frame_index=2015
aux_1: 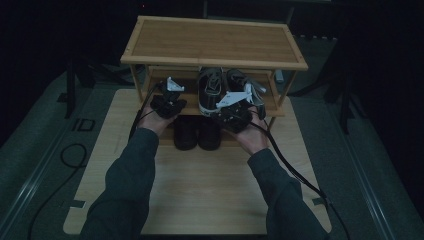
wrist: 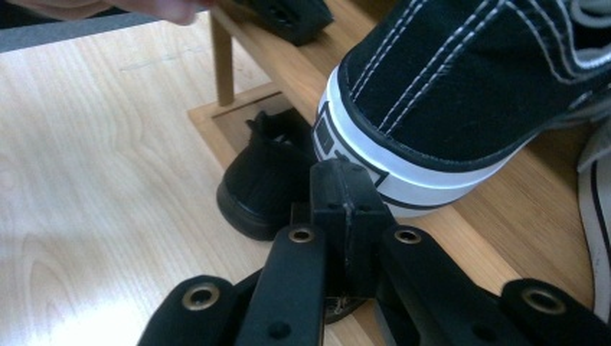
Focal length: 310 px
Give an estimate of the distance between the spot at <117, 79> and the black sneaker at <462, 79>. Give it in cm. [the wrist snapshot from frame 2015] 40.7 centimeters.
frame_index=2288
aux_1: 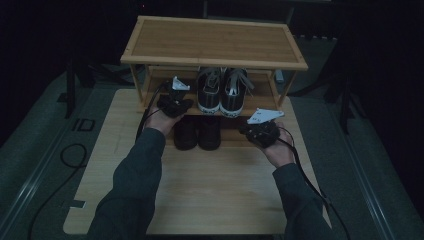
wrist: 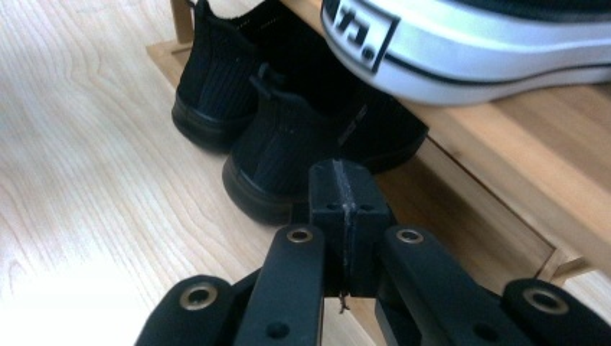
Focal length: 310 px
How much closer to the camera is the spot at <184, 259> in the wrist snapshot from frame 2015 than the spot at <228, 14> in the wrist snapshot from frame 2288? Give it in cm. 15.8 centimeters.
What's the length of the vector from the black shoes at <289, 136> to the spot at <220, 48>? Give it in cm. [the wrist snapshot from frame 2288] 8.6 centimeters.
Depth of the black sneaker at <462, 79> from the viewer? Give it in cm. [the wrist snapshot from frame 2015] 9.7 centimeters.
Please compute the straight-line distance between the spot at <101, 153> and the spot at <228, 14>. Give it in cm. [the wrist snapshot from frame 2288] 27.0 centimeters.
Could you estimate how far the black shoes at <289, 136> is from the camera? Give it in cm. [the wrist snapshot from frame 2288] 20.4 centimeters.
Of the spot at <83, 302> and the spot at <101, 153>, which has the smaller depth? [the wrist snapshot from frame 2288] The spot at <83, 302>.
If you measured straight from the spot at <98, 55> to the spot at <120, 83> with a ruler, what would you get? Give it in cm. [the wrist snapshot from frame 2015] 5.8 centimeters.
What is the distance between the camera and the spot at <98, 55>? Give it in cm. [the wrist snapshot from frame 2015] 39.7 centimeters.
